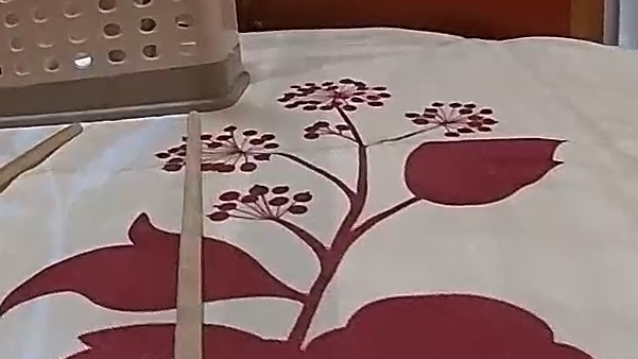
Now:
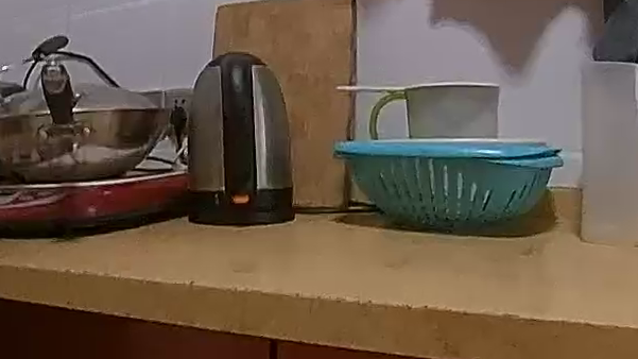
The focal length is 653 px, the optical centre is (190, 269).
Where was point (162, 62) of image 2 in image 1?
out of view
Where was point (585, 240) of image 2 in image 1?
out of view
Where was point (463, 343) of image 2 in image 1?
out of view
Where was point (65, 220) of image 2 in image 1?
out of view
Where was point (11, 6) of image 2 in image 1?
out of view
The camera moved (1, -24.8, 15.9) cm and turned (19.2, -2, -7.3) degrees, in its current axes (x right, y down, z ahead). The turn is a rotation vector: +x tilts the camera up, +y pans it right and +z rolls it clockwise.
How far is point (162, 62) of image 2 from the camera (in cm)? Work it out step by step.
Match in image 1: out of view, so can't triangulate
Depth by eye: about 119.4 cm
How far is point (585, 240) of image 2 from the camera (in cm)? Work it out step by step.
Match in image 1: out of view, so can't triangulate
Depth by eye: about 66.9 cm
